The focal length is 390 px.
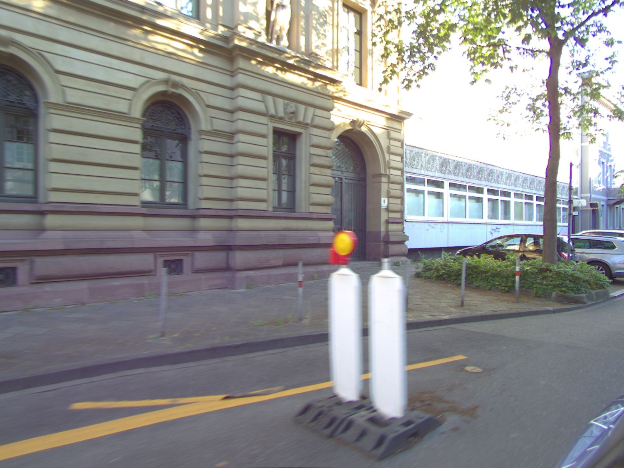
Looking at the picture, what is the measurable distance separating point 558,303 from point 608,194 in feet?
113

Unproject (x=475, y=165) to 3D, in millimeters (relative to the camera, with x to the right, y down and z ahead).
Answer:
(8115, -3307, 19734)

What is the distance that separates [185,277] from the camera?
8558mm

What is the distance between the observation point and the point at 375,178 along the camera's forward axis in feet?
48.8

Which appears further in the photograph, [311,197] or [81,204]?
[311,197]

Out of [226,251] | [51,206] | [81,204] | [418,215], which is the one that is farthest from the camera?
[418,215]

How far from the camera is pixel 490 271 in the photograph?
10.7 m

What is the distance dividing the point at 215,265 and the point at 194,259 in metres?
0.53

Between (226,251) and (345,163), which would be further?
(345,163)

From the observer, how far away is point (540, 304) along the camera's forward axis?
834 cm

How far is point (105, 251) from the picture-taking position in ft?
24.8

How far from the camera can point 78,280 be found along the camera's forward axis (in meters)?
7.23

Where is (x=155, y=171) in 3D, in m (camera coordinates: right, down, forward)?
(-3.69, -1.43, 8.92)

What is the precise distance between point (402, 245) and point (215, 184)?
8390 millimetres

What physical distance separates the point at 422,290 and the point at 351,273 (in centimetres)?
267

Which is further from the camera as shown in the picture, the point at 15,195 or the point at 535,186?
the point at 535,186

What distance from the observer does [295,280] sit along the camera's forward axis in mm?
10194

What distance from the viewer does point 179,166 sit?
30.7 ft

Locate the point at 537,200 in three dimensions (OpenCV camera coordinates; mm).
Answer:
(14267, -2054, 25314)

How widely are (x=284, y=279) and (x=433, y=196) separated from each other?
394 inches

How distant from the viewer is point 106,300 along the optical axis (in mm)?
7394

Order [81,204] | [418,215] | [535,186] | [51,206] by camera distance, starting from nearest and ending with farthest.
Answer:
[51,206] < [81,204] < [418,215] < [535,186]

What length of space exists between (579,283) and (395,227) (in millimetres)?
6664
